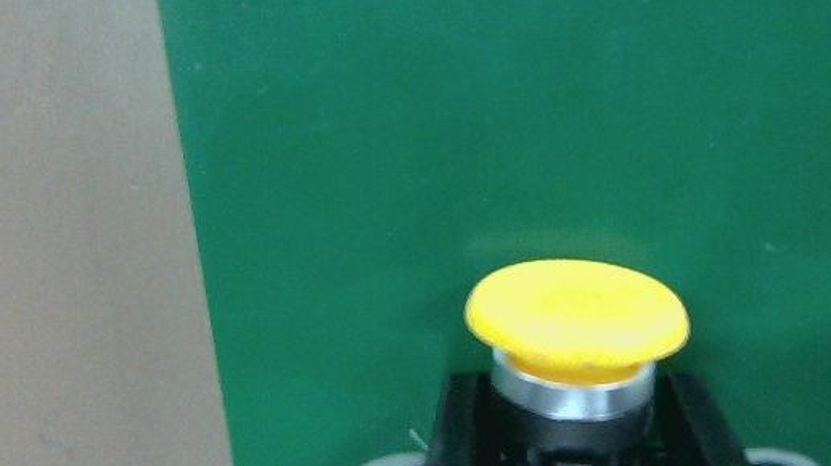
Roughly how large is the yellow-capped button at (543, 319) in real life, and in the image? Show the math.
True span ≈ 4.0 cm
Opposite edges: (465, 314), (687, 329)
Span in pixels = √((687 - 465)² + (329 - 314)²) = 223 px
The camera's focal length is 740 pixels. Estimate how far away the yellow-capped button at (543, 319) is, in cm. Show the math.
Depth = focal length · true span / span in pixels = 740 · 4.0 / 223 = 13.3 cm
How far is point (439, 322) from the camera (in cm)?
14.3
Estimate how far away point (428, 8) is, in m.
0.136
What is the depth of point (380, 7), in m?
0.136
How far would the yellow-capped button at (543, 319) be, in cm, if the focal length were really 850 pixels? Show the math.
Depth = focal length · true span / span in pixels = 850 · 4.0 / 223 = 15.2 cm
